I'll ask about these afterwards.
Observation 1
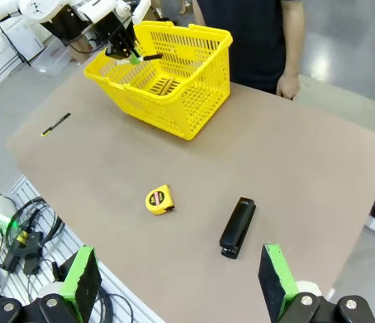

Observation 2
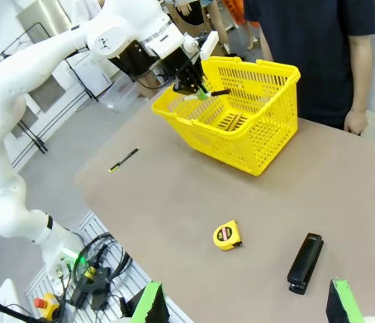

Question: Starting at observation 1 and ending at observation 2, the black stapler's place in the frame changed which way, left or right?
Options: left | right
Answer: right

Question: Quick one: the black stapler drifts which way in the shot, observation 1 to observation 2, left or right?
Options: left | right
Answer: right

